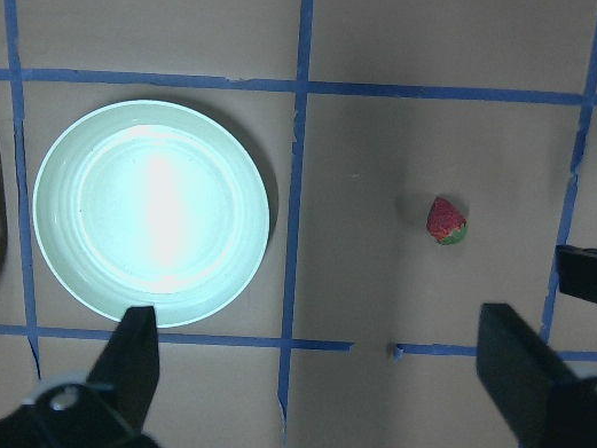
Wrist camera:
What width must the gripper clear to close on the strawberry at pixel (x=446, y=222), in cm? 4cm
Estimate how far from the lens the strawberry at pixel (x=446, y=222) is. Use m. 0.44m
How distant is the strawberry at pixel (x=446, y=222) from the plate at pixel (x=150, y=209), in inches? 10in
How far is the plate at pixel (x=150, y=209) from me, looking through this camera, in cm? 46cm
